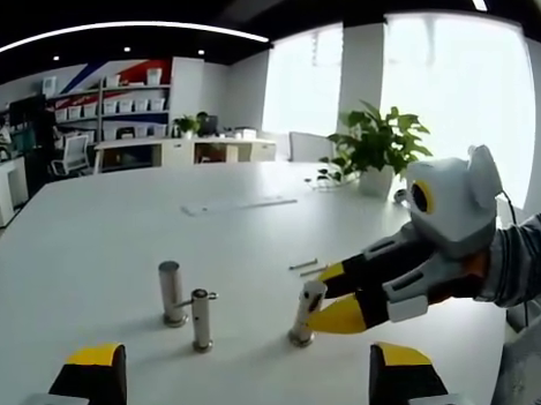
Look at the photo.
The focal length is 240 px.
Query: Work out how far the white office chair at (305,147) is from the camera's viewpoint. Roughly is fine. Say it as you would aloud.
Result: Sixty-seven inches.
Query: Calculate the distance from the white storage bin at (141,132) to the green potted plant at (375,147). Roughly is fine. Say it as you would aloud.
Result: One hundred ninety-two inches.
